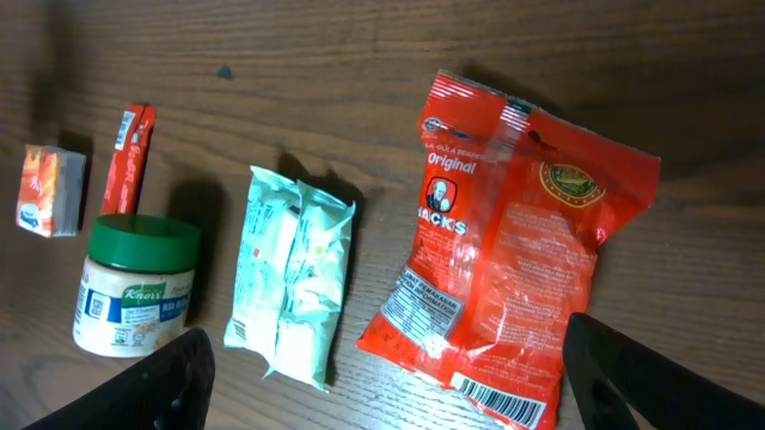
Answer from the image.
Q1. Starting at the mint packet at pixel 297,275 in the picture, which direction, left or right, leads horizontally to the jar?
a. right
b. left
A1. b.

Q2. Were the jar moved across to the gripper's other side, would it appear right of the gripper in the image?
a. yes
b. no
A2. a.

